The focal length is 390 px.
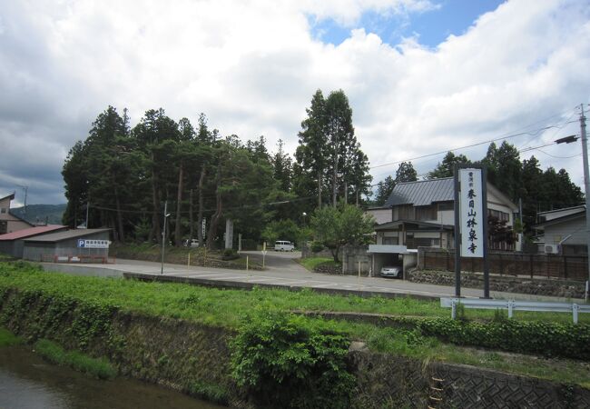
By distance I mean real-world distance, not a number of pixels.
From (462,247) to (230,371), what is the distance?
7501 millimetres

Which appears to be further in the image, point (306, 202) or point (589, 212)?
point (306, 202)

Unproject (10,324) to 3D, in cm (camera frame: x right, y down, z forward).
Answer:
(-1256, 531, 1714)

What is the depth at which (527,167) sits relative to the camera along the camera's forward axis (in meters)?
68.8

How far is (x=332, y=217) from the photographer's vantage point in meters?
34.7

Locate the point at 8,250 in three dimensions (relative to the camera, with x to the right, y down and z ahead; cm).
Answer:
(-2996, 480, 4062)

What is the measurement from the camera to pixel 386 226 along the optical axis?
118ft

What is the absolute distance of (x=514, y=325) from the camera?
8711 mm

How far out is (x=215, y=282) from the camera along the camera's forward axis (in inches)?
746

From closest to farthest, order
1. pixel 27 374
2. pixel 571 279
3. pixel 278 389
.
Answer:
pixel 278 389 → pixel 27 374 → pixel 571 279

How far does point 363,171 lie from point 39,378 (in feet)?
133

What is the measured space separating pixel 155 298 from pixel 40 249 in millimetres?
28468

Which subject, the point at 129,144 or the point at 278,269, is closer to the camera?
the point at 278,269

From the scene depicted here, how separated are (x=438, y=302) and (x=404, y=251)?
17.1m

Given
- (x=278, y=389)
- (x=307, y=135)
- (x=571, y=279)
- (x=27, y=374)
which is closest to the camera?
(x=278, y=389)

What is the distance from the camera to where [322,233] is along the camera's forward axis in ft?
116

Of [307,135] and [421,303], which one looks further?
[307,135]

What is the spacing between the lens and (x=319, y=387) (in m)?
8.70

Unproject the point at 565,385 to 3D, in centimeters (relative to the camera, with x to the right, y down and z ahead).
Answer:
(475, 319, 683)

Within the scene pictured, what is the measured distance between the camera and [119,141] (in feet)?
166

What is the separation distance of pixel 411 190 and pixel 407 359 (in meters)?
35.3

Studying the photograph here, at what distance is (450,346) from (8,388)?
39.7 feet

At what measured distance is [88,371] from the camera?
1223cm
